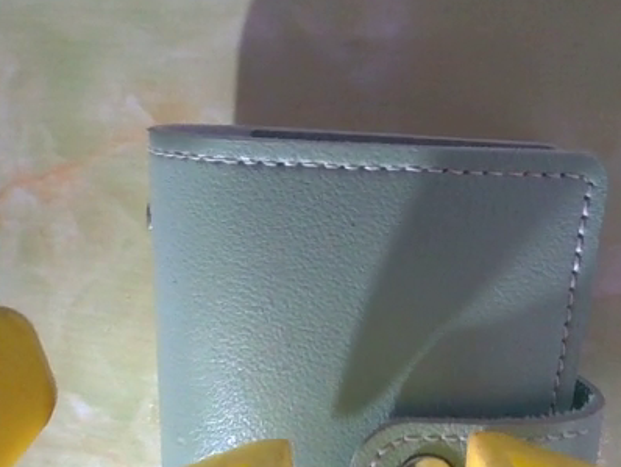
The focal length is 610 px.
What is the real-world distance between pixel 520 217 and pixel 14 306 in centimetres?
10.9

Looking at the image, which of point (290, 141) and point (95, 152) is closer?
point (290, 141)

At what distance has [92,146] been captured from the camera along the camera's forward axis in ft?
0.413

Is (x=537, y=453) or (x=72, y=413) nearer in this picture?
(x=537, y=453)

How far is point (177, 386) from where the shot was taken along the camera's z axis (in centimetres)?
10.4

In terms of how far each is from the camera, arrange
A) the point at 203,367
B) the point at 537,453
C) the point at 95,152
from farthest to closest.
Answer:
the point at 95,152
the point at 203,367
the point at 537,453

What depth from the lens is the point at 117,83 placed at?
0.122 meters

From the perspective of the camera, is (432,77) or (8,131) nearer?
(432,77)

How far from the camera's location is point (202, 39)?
116 millimetres

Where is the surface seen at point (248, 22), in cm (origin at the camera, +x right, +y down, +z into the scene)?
(-1.1, -3.9, 11.4)

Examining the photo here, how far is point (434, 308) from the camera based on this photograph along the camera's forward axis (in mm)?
92

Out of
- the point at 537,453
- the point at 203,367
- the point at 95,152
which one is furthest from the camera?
the point at 95,152

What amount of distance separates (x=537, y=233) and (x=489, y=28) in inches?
1.55

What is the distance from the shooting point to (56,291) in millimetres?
135

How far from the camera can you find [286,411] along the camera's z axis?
98 millimetres

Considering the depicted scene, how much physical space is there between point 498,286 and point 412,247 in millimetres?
15

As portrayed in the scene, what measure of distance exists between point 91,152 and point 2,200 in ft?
0.078

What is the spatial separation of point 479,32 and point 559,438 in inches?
2.75

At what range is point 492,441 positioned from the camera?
0.275 ft

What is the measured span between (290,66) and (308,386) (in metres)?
0.058

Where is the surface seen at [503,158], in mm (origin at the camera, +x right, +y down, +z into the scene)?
(28, -11, 87)

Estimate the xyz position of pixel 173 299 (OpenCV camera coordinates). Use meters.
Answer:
(-0.022, 0.011, 0.100)

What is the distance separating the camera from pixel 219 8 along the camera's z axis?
0.375ft
